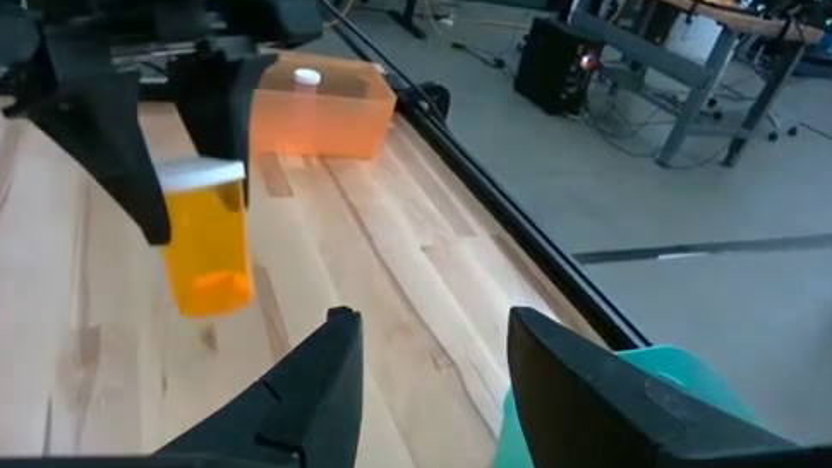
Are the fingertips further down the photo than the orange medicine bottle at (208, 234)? Yes.
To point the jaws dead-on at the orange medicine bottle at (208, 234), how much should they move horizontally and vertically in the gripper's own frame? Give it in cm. Left 9.6cm; down 3.1cm.
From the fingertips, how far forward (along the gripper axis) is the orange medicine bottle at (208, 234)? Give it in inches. 5.7in.
